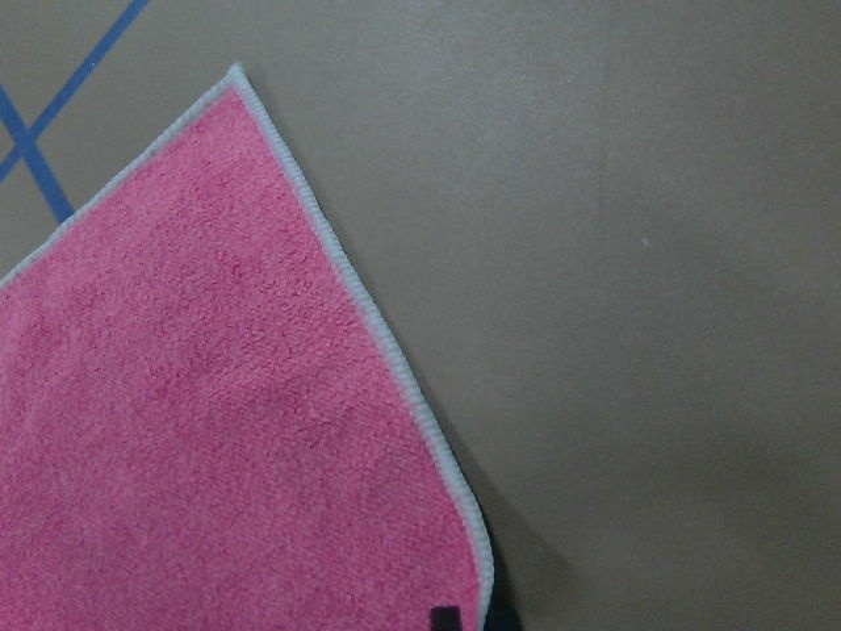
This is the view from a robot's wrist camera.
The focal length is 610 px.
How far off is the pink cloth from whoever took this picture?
approx. 21.6 centimetres
